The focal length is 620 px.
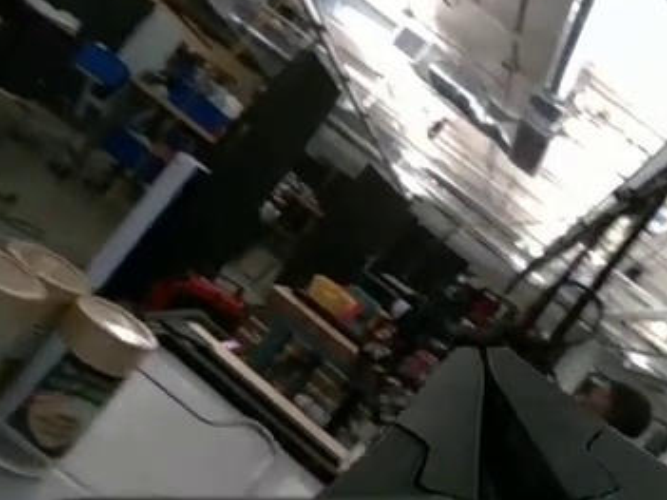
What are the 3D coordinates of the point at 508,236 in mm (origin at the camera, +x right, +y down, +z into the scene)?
(1369, -105, 4693)

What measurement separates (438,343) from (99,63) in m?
4.269

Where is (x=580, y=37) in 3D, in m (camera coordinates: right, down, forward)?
(1.398, -1.212, 3.357)

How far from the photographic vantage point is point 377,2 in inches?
185.08

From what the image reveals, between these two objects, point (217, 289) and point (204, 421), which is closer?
point (204, 421)

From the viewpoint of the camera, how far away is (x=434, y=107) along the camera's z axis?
15.724 ft

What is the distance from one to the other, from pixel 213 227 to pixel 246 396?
2.895 metres

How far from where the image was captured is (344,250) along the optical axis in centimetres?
373.1

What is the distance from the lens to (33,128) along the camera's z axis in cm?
542.5

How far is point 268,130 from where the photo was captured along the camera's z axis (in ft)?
11.887

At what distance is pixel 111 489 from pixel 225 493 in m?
0.130

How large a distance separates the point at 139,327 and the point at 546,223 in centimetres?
453.3

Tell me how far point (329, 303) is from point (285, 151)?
1777 mm

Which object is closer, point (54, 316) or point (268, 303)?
point (54, 316)

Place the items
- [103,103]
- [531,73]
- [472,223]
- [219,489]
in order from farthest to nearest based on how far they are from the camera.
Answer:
[103,103], [472,223], [531,73], [219,489]

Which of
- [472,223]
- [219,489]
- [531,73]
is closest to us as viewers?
[219,489]

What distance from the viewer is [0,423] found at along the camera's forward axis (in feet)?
1.435

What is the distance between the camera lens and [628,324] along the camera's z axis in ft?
14.706

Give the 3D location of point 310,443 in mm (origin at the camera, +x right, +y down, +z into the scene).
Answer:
(-29, 259, 828)

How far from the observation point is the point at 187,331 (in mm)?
892

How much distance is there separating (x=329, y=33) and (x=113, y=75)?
1.761 meters

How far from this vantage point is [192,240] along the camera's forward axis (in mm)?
3567
